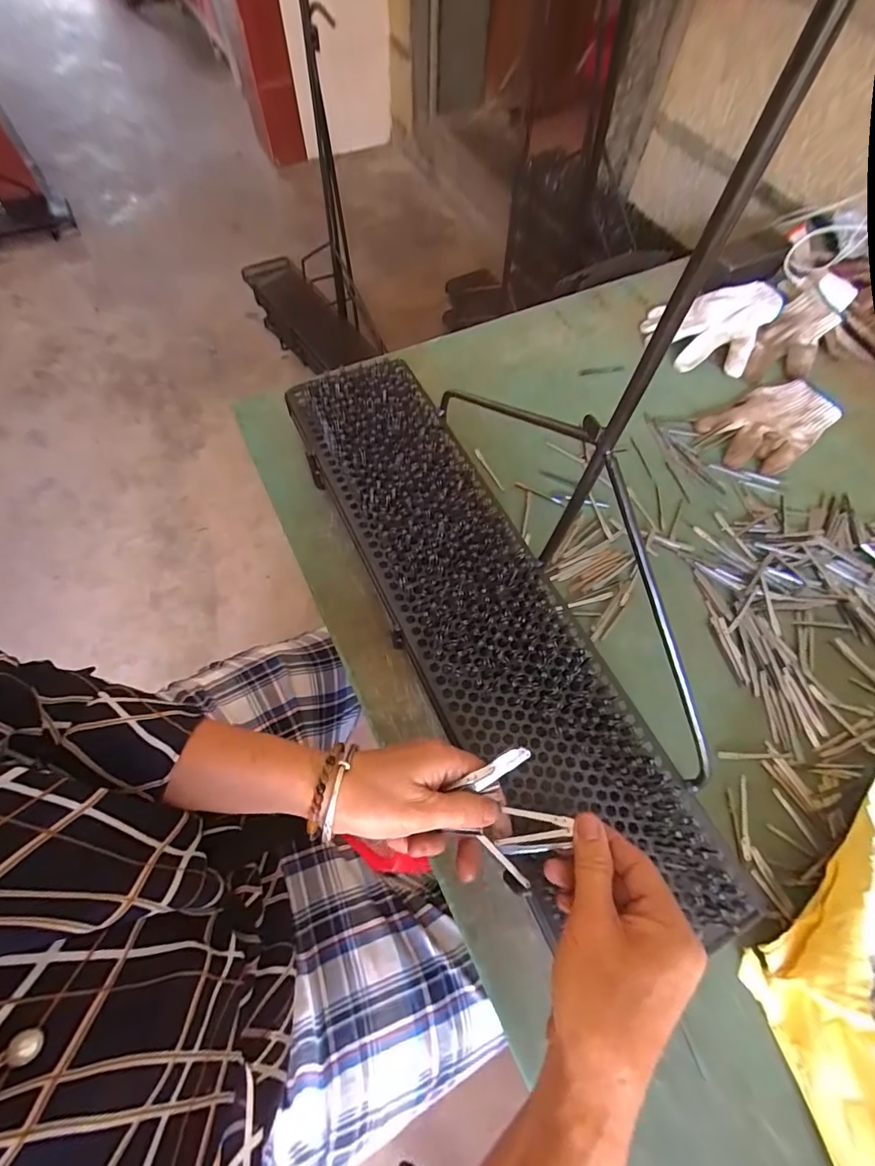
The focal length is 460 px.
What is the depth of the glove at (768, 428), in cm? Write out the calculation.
Opposite edges: (724, 465), (814, 387)
Actual size ≈ 15.3 cm
Size in the image = √((814 - 724)² + (465 - 387)²) = 119 px
Depth = focal length · actual size / size in the image = 460 · 15.3 / 119 = 59.1 cm
